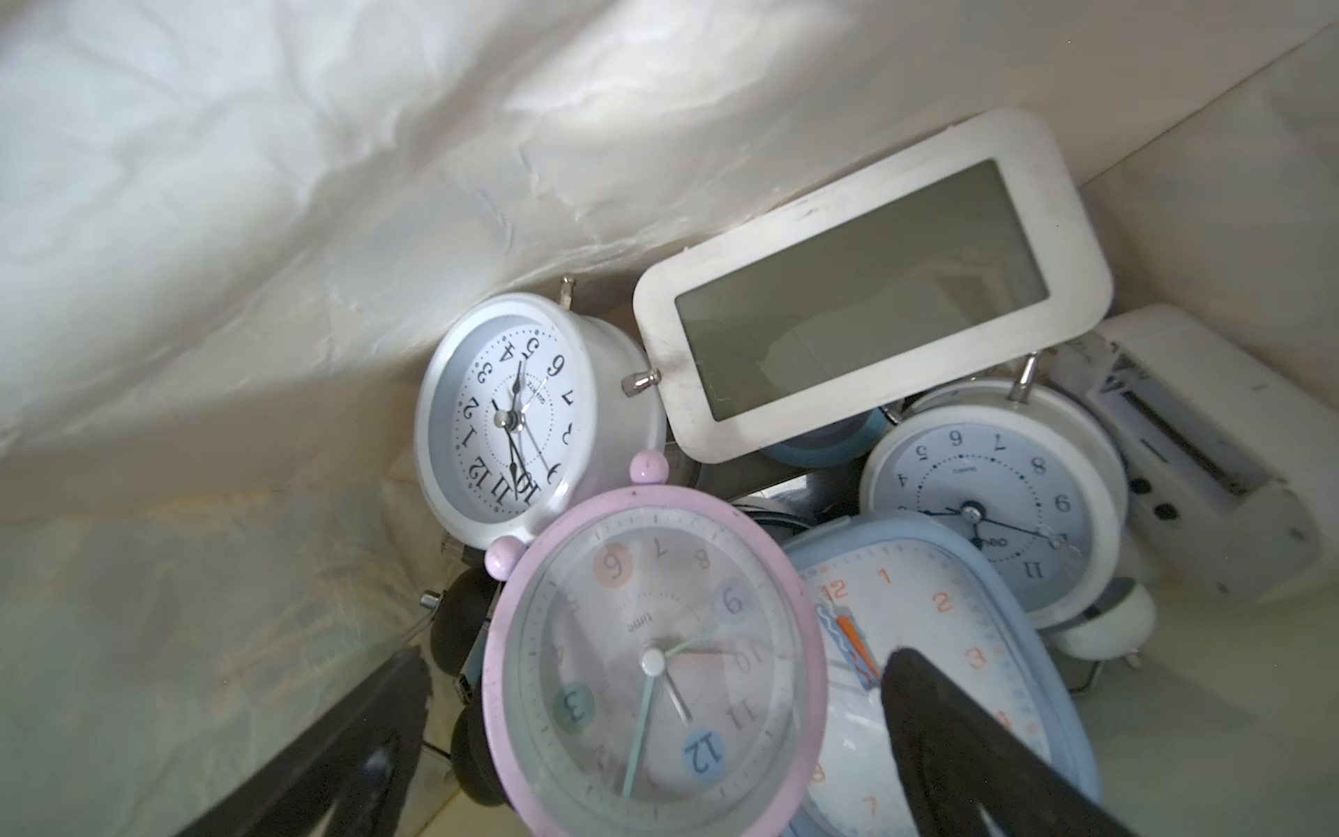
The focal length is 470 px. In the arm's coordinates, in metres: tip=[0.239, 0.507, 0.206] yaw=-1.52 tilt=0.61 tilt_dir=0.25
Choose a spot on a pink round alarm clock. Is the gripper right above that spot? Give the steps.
Pink round alarm clock: pixel (657, 666)
Spot straight below the gripper: (675, 628)
Error right in the picture ≈ -0.005 m
Error up in the picture ≈ -0.010 m
Picture right, in the arm's axes = (cos(yaw), sin(yaw)) = (cos(-1.52), sin(-1.52)) = (0.051, -0.999)
Picture up, in the arm's axes = (-sin(yaw), cos(yaw)) = (0.999, 0.051)
Move = error right × picture right + error up × picture up = -0.005 × (0.051, -0.999) + (-0.010) × (0.999, 0.051) = (-0.010, 0.004) m
Goal = tip + move = (0.239, 0.507) + (-0.010, 0.004) = (0.229, 0.511) m
Distance to move = √((-0.010)² + 0.004²) = 0.011 m
Lined up (within 0.02 m)? 0.011 < 0.02, so yes
